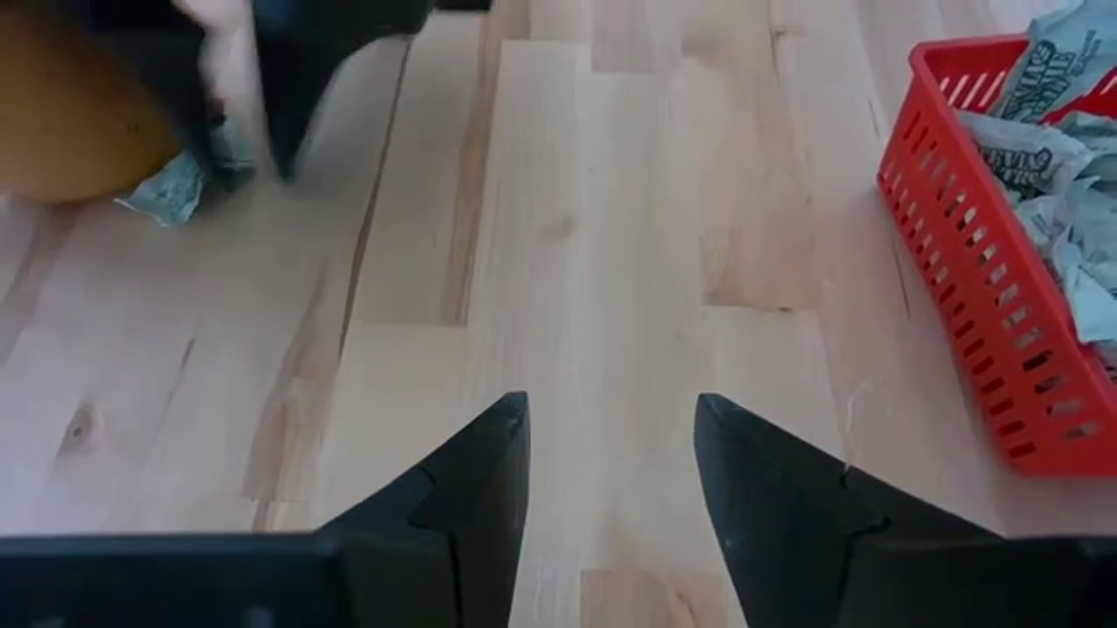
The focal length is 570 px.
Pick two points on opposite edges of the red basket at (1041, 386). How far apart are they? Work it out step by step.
True size ≈ 14.4 cm
Edge pixels: (934, 44), (1047, 475)
Size in the image = sqrt((1047 - 934)^2 + (475 - 44)^2) = 446 px
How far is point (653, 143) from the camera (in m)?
0.246
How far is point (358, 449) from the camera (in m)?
0.187
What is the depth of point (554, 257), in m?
0.221
